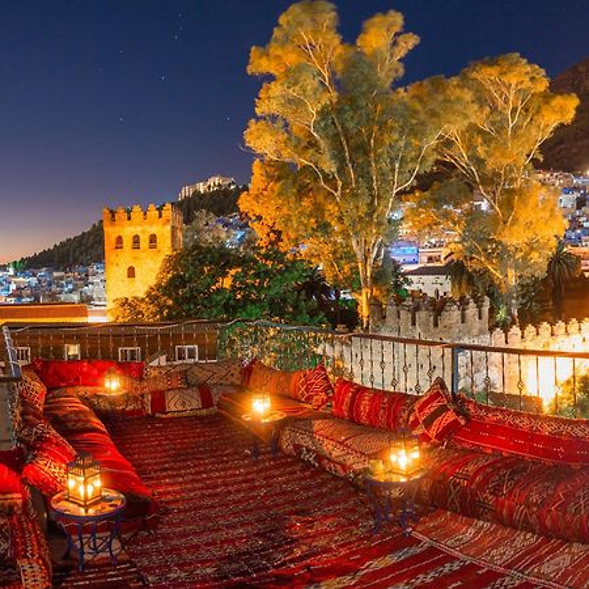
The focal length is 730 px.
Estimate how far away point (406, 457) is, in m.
4.29
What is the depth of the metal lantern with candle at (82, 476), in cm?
382.4
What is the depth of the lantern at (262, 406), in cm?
596.1
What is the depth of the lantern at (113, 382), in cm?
721.1
